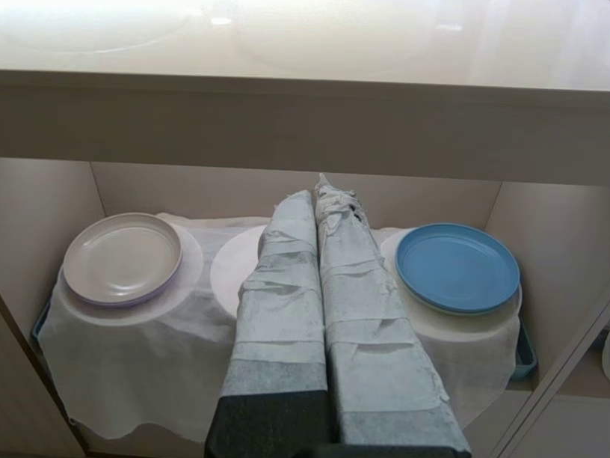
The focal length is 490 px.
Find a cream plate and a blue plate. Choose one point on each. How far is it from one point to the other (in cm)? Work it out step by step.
Cream plate: pixel (125, 254), depth ≈ 81.9 cm
Blue plate: pixel (457, 265), depth ≈ 80.1 cm
Gap across the image ≈ 55.6 cm
Depth gap = 81.9 − 80.1 = 1.8 cm
Distance = √(gap across the image² + depth gap²) = √(55.6² + 1.8²) = 55.6 cm
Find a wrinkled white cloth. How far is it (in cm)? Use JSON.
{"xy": [470, 343], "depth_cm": 70.8}
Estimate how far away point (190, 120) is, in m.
0.445
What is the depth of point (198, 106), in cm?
43.3
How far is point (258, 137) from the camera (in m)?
0.454
